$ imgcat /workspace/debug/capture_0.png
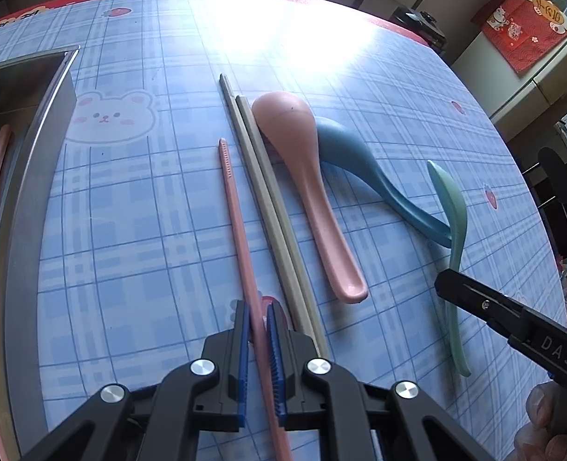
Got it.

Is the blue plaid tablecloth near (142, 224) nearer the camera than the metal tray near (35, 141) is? no
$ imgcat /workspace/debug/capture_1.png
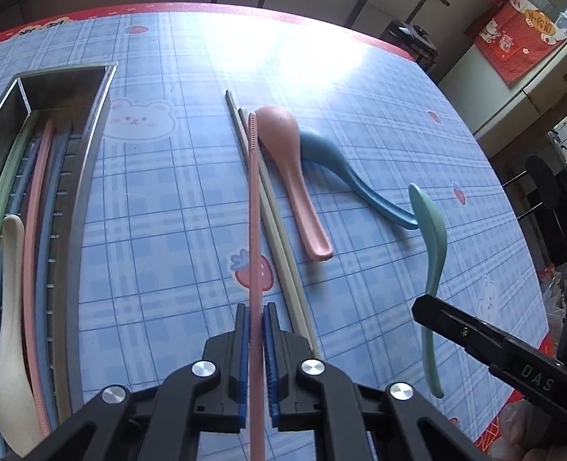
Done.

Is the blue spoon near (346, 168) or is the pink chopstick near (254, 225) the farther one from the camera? the blue spoon
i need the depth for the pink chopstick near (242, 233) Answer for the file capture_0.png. 14.0 cm or so.
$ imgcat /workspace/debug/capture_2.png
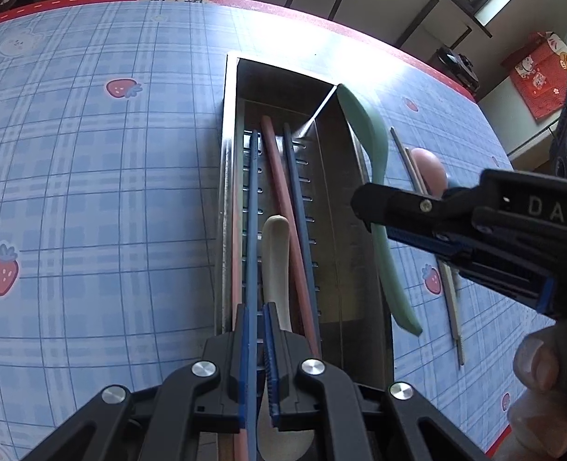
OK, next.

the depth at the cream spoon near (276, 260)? Estimated at 16.4 cm.
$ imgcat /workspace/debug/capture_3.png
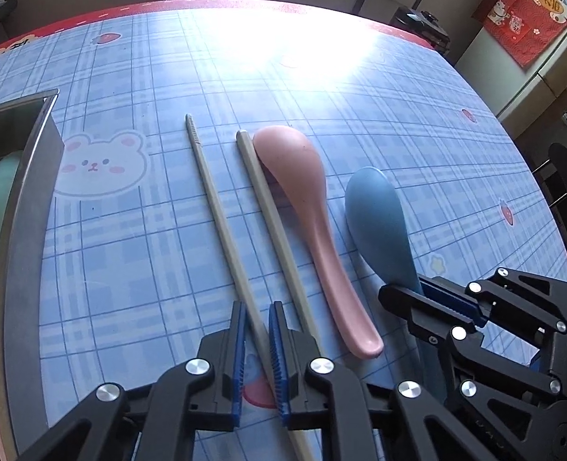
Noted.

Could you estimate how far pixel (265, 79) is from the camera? Depth: 20.8 cm.
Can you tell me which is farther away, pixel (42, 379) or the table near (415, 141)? Farther: the table near (415, 141)
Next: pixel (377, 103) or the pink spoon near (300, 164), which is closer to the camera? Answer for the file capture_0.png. The pink spoon near (300, 164) is nearer.
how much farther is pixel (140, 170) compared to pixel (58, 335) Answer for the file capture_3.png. About 4.8 cm further away.
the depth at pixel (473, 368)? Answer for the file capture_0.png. Roughly 16.4 cm from the viewpoint.
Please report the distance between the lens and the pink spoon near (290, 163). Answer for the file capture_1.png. Roughly 21.2 cm.
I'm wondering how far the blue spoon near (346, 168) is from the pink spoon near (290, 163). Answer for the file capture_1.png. My estimate is 5.1 cm.
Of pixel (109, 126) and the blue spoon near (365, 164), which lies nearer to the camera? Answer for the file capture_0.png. Pixel (109, 126) is closer to the camera.
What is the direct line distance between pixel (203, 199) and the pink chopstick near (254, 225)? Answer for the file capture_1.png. About 5.8 cm.
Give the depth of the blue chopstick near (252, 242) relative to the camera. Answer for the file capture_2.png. 16.5 cm.
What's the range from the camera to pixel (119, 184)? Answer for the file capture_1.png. Somewhere near 16.7 cm.
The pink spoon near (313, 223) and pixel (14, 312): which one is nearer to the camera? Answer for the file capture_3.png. It looks like pixel (14, 312) is nearer.
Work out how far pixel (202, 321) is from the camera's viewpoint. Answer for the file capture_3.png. Depth: 12.0 cm.
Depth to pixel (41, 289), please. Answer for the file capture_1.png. Looks like 11.7 cm.
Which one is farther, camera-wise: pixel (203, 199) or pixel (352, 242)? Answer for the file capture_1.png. I think pixel (352, 242).
